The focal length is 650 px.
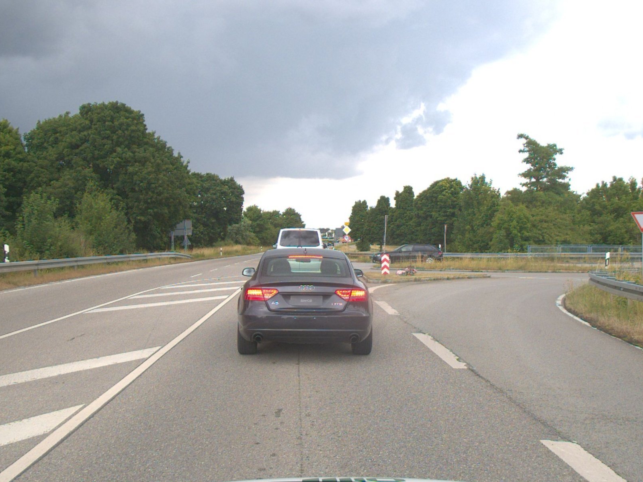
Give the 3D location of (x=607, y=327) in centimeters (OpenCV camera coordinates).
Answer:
(527, 152, 1199)

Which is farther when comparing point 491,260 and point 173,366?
point 491,260

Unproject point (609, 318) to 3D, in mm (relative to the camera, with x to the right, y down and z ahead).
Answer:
(5559, 1421, 12529)

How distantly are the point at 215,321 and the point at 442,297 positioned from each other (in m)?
8.11

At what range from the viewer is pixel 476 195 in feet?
231

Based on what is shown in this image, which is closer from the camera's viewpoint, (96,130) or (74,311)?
(74,311)

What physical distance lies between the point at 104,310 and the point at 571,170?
4830 centimetres

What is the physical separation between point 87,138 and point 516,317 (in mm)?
44368

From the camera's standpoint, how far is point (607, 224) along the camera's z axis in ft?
201

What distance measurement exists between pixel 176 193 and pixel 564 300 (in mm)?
37677

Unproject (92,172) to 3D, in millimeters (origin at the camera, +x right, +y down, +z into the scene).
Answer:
(-16994, -4864, 48116)

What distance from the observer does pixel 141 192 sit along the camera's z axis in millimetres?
50106

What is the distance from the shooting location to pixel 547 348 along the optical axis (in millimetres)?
9730

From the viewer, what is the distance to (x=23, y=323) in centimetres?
1187

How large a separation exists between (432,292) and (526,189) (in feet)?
131

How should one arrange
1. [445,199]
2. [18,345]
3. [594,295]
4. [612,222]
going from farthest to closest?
[445,199] > [612,222] > [594,295] > [18,345]

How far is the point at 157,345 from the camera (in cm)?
948

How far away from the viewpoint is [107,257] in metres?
31.3

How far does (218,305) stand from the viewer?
15422 millimetres

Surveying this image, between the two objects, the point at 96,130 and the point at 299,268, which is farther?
the point at 96,130

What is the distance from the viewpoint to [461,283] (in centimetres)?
2469

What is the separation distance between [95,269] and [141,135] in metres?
23.5

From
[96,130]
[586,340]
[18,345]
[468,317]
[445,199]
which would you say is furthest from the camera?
[445,199]
